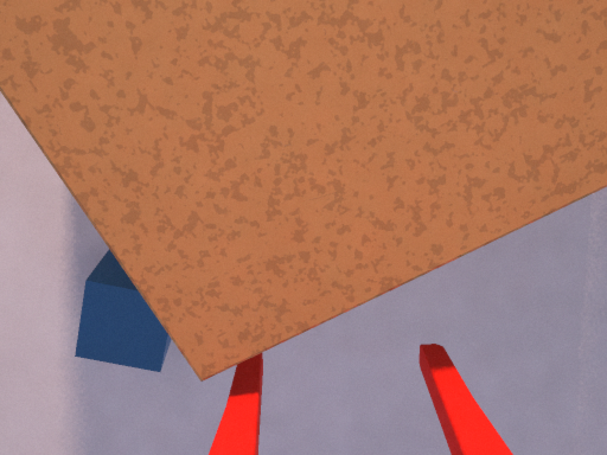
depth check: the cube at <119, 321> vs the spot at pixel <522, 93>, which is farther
the cube at <119, 321>
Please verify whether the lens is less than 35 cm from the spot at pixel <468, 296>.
yes
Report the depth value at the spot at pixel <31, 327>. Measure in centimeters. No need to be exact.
19 cm
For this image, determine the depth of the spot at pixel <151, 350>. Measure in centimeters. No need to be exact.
16 cm
